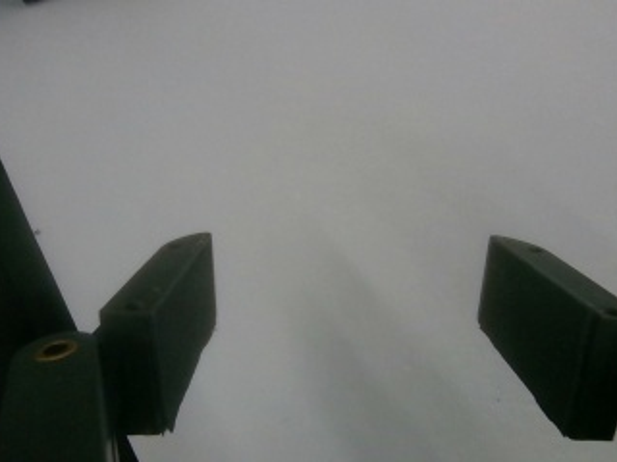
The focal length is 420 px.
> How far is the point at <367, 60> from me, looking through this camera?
Looks like 25.0 cm.
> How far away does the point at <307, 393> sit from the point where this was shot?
Around 16.4 cm.
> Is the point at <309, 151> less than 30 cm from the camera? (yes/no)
yes
